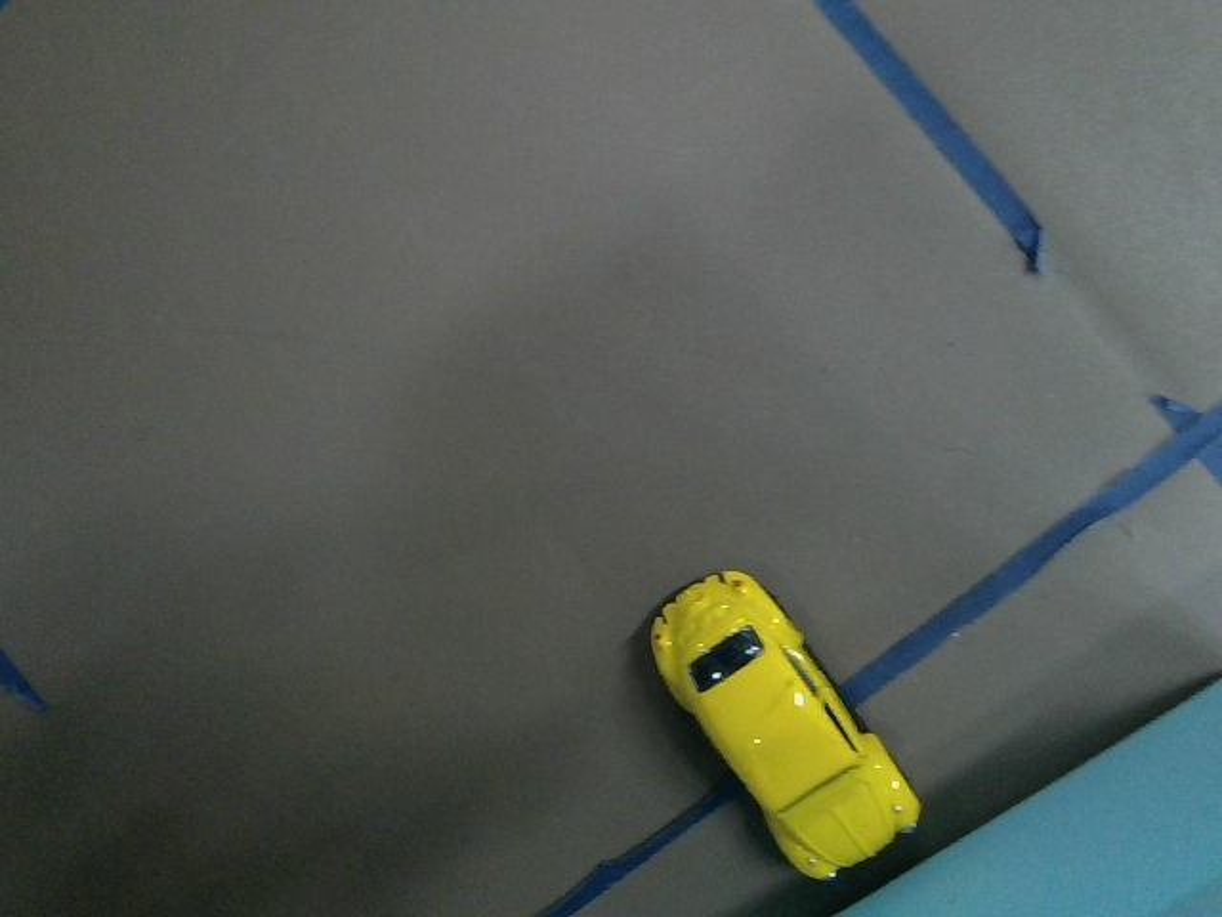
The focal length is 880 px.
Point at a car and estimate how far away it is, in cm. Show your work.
Location: (736, 663)
Edge pixels: (685, 588), (873, 855)
Span in pixels = sqrt((873 - 685)^2 + (855 - 588)^2) = 327 px
Real span ≈ 10.5 cm
Depth = focal length * real span / span in pixels = 880 * 10.5 / 327 = 28.3 cm
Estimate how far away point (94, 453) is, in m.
0.334
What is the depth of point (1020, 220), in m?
0.296
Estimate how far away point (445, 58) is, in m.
0.312
